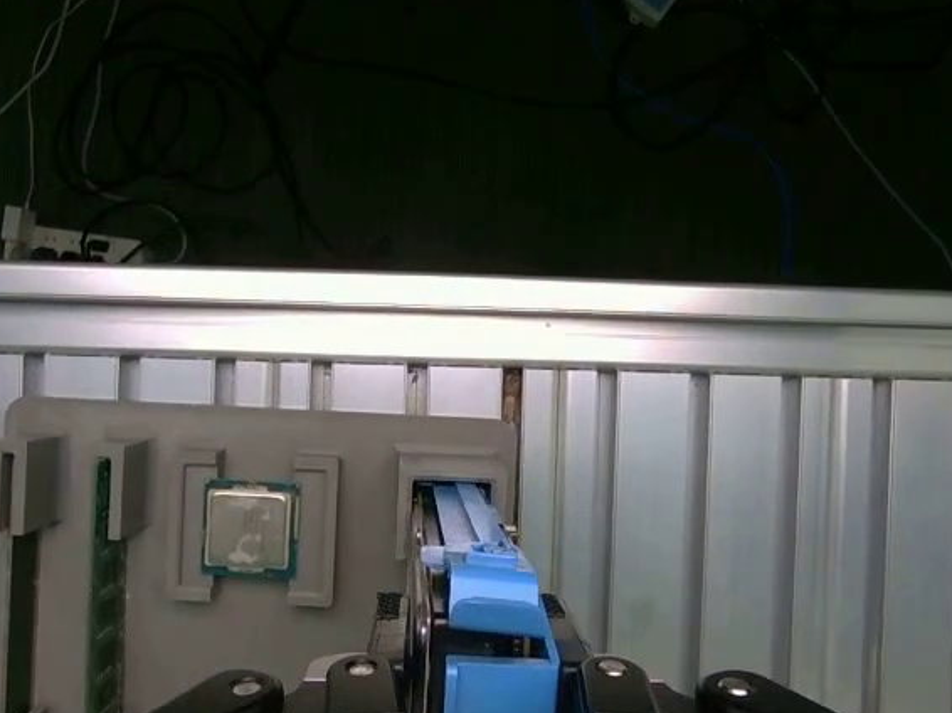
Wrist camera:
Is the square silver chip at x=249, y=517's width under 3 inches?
yes
